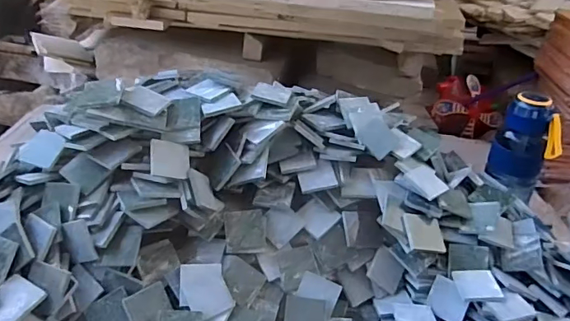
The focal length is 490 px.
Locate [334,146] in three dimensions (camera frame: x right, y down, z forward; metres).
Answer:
(0.068, -0.020, 0.682)

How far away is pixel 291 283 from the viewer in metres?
0.628

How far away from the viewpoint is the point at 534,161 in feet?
2.708

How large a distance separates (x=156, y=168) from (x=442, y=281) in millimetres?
394

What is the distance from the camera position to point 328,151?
2.238 ft

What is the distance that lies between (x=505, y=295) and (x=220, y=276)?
350 mm

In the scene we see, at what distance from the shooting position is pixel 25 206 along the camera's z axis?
624mm

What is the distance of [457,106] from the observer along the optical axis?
4.309 ft

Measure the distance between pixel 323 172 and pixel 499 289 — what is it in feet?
0.869

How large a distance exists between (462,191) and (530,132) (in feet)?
0.661

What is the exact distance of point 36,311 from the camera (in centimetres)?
55.9

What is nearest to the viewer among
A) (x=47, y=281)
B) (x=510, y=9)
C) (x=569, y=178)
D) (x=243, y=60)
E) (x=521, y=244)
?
(x=47, y=281)

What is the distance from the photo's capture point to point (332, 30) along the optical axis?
1.150m

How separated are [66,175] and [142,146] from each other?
0.105 metres

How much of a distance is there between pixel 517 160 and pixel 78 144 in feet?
2.308

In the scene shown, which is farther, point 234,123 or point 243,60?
point 243,60

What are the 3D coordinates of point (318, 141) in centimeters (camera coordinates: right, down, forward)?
(4.7, -2.7, 68.9)

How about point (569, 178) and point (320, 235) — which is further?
point (569, 178)

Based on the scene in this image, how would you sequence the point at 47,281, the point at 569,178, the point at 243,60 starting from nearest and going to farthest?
the point at 47,281 < the point at 569,178 < the point at 243,60

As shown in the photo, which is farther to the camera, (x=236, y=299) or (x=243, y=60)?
(x=243, y=60)

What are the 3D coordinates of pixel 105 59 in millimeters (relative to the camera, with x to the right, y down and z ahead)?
(-470, -263, 1277)

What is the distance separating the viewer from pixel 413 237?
0.626 m

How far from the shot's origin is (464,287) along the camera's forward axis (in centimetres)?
61.8
